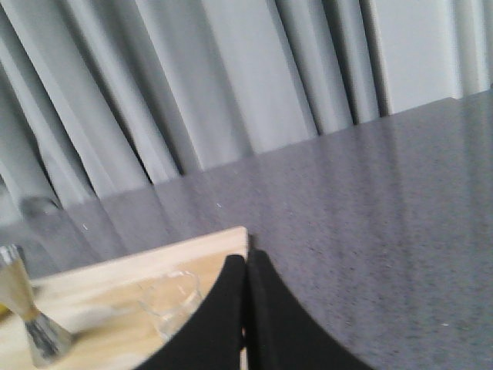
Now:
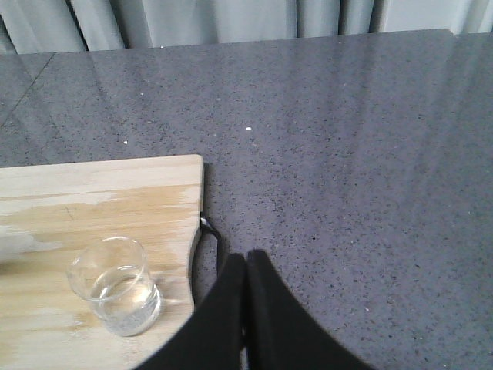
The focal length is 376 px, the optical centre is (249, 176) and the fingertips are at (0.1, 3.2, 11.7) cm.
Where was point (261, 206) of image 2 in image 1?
[302, 254]
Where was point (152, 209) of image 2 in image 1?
[207, 270]
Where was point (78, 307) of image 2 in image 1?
[149, 349]
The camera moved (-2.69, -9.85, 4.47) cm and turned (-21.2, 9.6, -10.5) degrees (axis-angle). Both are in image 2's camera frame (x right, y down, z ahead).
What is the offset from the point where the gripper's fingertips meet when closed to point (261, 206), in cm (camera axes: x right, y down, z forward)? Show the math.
Same point in image 1: (302, 254)
Lens distortion: small
Corrected for the turn = (302, 254) rotated by (21.2, -9.6, 10.5) degrees = (236, 116)
Shift in y = 116 - 206 = -90 px
Pixels from centre = 116 - 176 = -60 px
Depth = (focal length × move down - pixels from centre × move ahead) / shift = (376 × (-9.85) - (-60) × 4.47) / (-90) = (-3703.6 - (-268.2)) / (-90) = -3435.4 / (-90) = 38.2 cm
Right of the camera = (x - centre x) × depth / focal length = (261 - 249) × 38.2 / 376 = 1.2 cm
Down from the camera = (y - centre y) × depth / focal length = (206 - 176) × 38.2 / 376 = 3.0 cm
From the fingertips = (right, down, depth) - fingertips = (1.2, 3.0, 38.2) - (0.1, 3.2, 11.7) = (1.1, -0.2, 26.5) cm
Between the fingers? no
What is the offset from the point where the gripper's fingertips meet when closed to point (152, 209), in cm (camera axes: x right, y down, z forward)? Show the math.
Same point in image 1: (207, 270)
Lens distortion: small
Corrected for the turn = (207, 270) rotated by (21.2, -9.6, 10.5) degrees = (138, 115)
Shift in y = 115 - 209 = -94 px
Pixels from centre = 115 - 176 = -61 px
Depth = (focal length × move down - pixels from centre × move ahead) / shift = (376 × (-9.85) - (-61) × 4.47) / (-94) = (-3703.6 - (-272.67)) / (-94) = -3430.93 / (-94) = 36.5 cm
Right of the camera ≈ -9.3 cm
Down from the camera ≈ 3.1 cm
From the fingertips = (right, down, depth) - fingertips = (-9.3, 3.1, 36.5) - (0.1, 3.2, 11.7) = (-9.4, -0.1, 24.8) cm
Between the fingers? no
